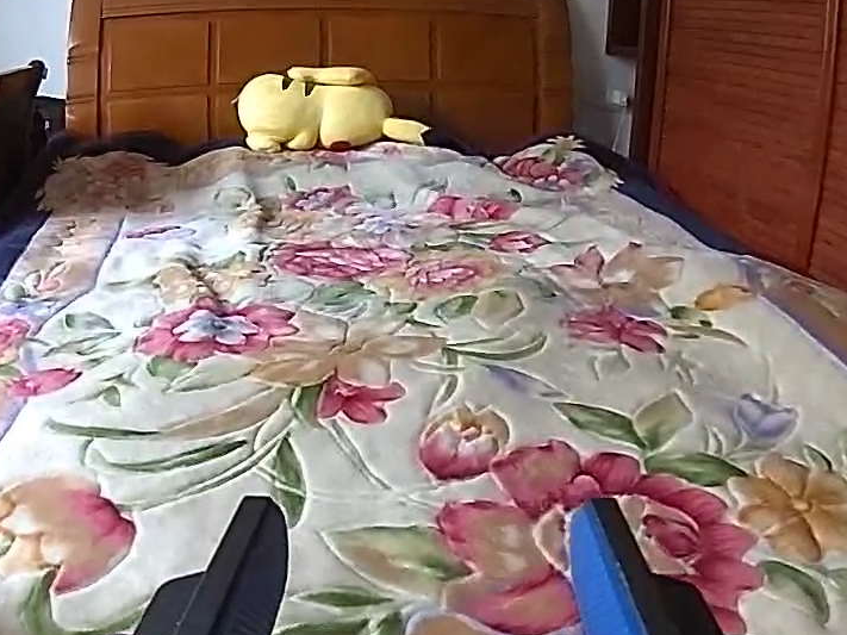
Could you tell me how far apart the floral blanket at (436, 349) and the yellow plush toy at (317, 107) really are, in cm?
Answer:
approx 98.2 centimeters
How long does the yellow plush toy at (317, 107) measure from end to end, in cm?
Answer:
It measures roughly 35.6 centimeters.
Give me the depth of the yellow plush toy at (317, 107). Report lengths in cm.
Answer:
Depth: 161.6 centimeters.
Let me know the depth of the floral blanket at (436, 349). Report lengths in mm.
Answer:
It's about 835 millimeters away.
